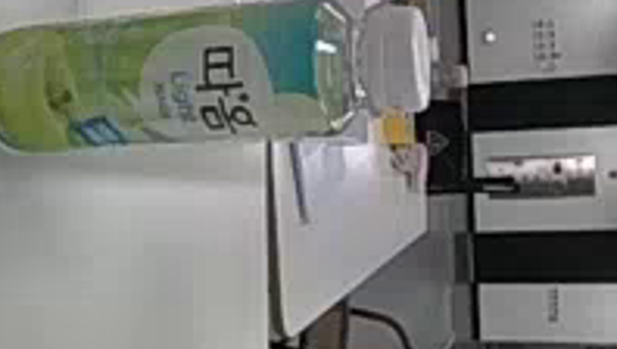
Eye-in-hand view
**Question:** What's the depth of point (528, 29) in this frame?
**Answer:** 692.2 centimetres

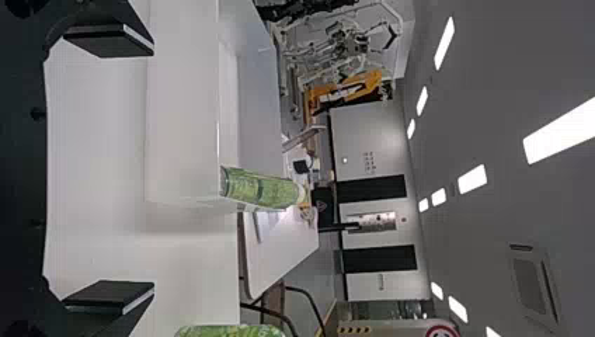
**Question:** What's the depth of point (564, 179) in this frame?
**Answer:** 259.4 centimetres

